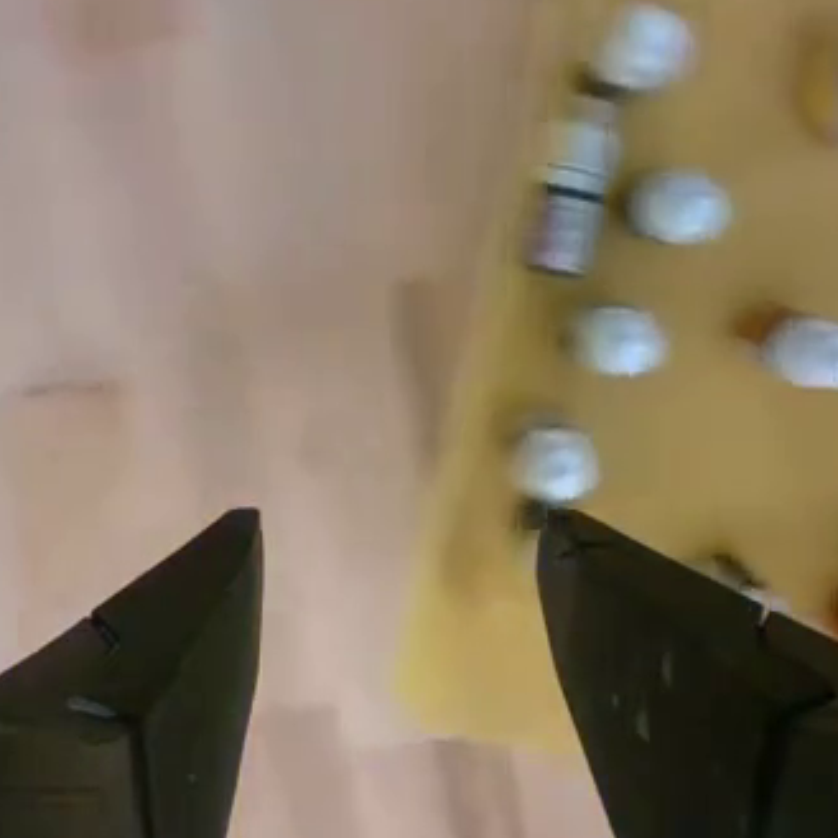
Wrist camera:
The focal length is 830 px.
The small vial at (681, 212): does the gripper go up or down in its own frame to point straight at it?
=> up
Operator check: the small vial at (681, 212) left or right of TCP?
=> right
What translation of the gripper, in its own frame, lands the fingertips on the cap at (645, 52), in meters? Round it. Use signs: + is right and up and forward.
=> (0.06, 0.07, 0.12)
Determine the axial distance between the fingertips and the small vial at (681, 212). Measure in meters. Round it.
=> 0.11
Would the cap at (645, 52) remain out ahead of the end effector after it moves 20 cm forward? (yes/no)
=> No.
